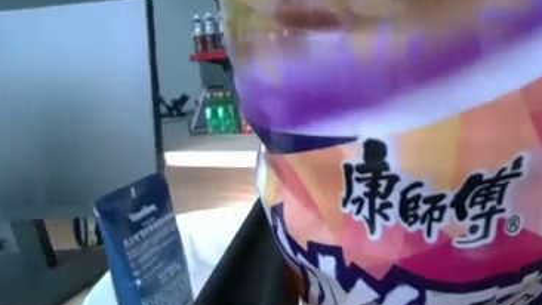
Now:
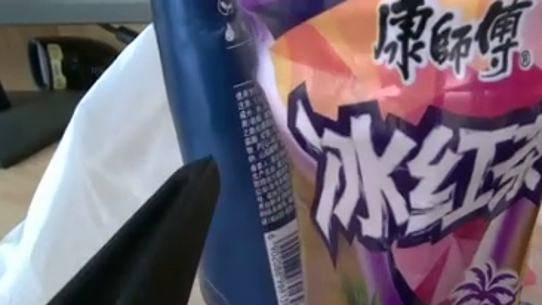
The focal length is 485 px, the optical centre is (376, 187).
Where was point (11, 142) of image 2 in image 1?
[54, 292]
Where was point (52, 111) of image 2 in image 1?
[85, 266]
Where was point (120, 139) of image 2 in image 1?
out of view
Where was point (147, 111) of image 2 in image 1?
[111, 293]
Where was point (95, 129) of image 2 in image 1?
out of view
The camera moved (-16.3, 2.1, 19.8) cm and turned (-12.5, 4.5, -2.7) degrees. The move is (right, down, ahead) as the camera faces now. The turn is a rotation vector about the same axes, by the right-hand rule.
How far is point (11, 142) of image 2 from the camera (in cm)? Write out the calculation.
Match in image 1: (54, 292)
Lens distortion: too large to triangulate
Depth ~ 43.6 cm
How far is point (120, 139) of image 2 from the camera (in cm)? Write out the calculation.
Match in image 1: out of view, so can't triangulate
Depth ~ 18.5 cm
